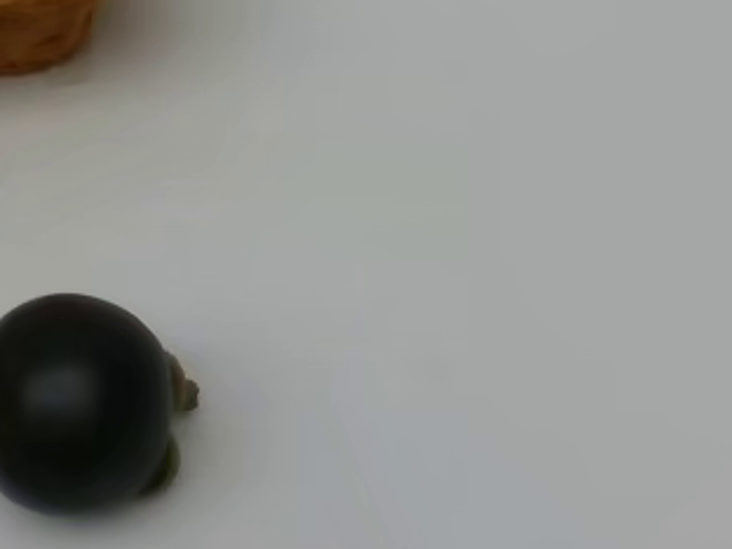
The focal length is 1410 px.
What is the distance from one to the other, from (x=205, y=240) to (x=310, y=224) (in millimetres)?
38

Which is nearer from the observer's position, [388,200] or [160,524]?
[160,524]

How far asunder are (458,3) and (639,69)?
7.9cm

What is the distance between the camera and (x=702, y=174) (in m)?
0.522

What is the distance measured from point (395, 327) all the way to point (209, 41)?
0.159 meters

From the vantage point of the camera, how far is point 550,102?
544mm

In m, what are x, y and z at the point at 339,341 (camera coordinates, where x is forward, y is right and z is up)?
(0.467, -0.009, -0.022)

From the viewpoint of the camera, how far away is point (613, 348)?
46.9 centimetres

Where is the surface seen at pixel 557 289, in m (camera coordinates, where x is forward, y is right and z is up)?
(0.484, 0.065, -0.005)

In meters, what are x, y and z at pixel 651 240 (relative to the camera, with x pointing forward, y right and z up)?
(0.501, 0.100, 0.012)

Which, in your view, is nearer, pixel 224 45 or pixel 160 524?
pixel 160 524

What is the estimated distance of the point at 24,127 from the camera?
0.523 metres

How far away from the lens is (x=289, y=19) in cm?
56.9

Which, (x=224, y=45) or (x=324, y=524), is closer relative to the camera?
(x=324, y=524)

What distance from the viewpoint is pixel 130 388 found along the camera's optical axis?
391mm

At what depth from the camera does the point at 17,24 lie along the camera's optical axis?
506 mm

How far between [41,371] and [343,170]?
166 mm

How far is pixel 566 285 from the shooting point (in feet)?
1.594

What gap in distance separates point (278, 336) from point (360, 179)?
7.7cm

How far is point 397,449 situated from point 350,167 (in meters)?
0.121

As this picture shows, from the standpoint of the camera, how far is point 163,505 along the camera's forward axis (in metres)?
0.425
